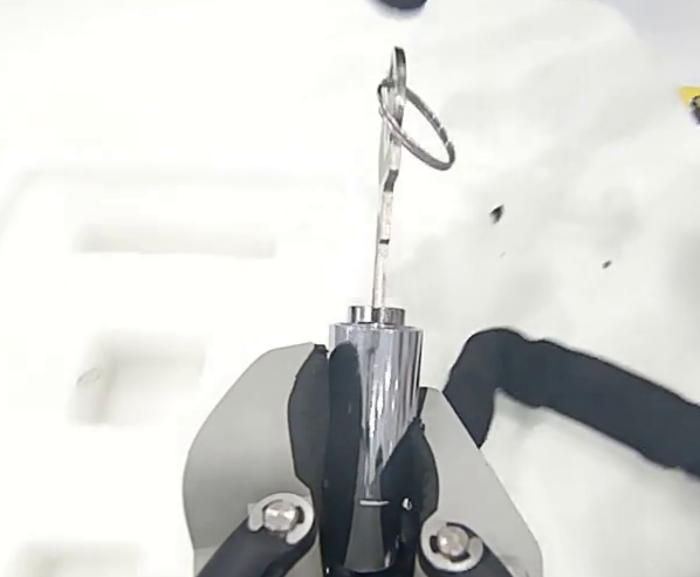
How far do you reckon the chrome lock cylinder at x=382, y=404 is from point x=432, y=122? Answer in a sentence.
I get 0.352 m.

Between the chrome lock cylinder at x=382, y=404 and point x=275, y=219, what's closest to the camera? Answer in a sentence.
The chrome lock cylinder at x=382, y=404 is nearer the lens.

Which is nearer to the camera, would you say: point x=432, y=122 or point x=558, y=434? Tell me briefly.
Closer: point x=558, y=434

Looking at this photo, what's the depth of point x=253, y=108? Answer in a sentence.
The depth is 0.431 m.

